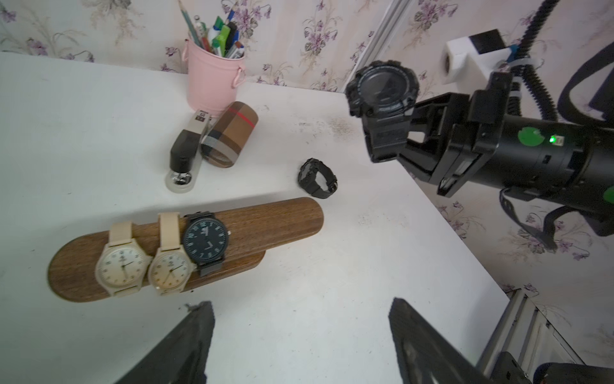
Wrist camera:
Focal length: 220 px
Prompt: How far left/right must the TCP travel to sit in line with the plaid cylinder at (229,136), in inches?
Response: 5.0 in to the left

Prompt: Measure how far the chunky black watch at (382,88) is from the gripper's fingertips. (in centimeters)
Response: around 15.2 cm

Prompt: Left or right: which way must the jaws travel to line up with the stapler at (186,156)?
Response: left

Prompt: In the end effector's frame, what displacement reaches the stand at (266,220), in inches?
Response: 1.7 in to the left, then 2.1 in down, then 5.7 in forward

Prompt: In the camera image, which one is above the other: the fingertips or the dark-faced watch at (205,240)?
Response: the dark-faced watch at (205,240)

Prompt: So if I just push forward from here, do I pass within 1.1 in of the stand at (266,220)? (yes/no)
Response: no

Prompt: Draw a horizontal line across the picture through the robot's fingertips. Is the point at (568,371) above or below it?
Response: below

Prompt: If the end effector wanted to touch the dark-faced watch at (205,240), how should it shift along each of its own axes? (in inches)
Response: 3.6 in to the left, then 1.8 in down, then 3.9 in forward

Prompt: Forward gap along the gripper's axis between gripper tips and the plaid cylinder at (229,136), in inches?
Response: around 12.0 in

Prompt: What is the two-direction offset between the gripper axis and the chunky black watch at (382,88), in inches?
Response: 2.4 in to the right, then 3.1 in up

